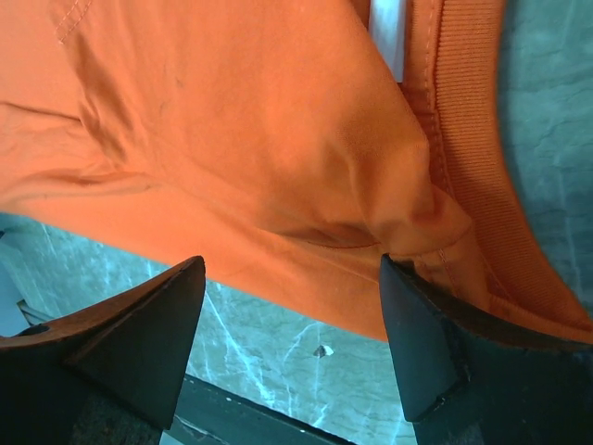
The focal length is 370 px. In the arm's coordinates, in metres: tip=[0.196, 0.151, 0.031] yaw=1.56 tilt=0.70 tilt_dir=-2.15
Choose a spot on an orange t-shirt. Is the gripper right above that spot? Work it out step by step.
Orange t-shirt: pixel (232, 130)
Spot straight below the gripper: (314, 246)
Error right in the image ≈ -0.045 m
Error up in the image ≈ 0.045 m
Image right, in the arm's axes = (cos(yaw), sin(yaw)) = (cos(1.56), sin(1.56)) = (0.011, 1.000)
Image up, in the arm's axes = (-sin(yaw), cos(yaw)) = (-1.000, 0.011)
Move = error right × image right + error up × image up = -0.045 × (0.011, 1.000) + 0.045 × (-1.000, 0.011) = (-0.045, -0.045) m
Target = tip + move = (0.196, 0.151) + (-0.045, -0.045) = (0.151, 0.106) m
Distance to move = √((-0.045)² + (-0.045)²) = 0.064 m
Lined up (within 0.02 m)? 0.064 ≥ 0.02, so no
